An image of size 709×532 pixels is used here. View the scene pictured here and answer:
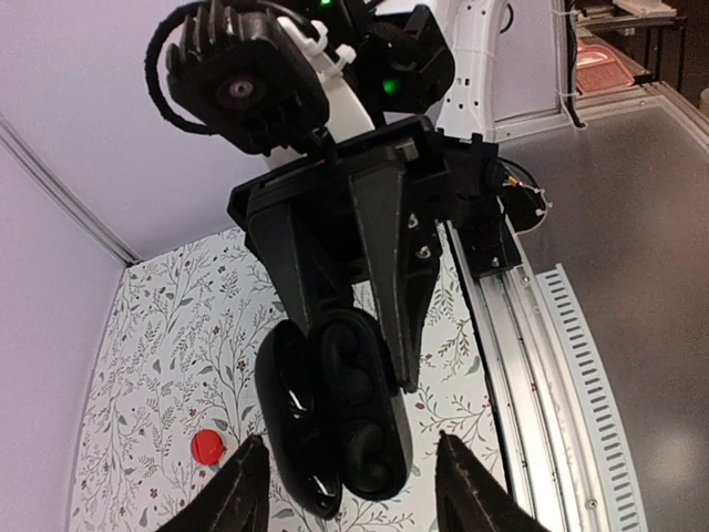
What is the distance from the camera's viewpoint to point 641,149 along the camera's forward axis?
0.483 metres

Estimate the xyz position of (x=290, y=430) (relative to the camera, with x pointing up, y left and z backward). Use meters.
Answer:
(-0.050, 0.018, -0.102)

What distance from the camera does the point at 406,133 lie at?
0.500 feet

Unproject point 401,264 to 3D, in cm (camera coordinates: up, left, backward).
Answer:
(-0.1, -1.7, -12.9)

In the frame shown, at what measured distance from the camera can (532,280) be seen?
0.435 metres

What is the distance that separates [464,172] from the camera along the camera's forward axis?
0.403 metres

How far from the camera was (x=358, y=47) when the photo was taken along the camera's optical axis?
19.3 cm

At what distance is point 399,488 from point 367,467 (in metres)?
0.014

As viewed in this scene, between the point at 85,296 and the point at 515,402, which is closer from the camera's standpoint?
the point at 515,402

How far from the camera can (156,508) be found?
409 mm

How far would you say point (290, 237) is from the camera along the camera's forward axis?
5.57 inches

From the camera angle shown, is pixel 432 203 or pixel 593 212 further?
pixel 593 212

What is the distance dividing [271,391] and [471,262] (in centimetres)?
41.5

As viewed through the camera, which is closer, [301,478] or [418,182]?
[301,478]

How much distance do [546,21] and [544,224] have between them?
1.131 ft

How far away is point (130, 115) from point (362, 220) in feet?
2.094

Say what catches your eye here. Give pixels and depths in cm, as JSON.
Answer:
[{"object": "case", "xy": [355, 410], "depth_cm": 11.0}, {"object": "flat red disc", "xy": [207, 447], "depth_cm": 43.1}]

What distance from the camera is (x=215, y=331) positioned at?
57.0cm
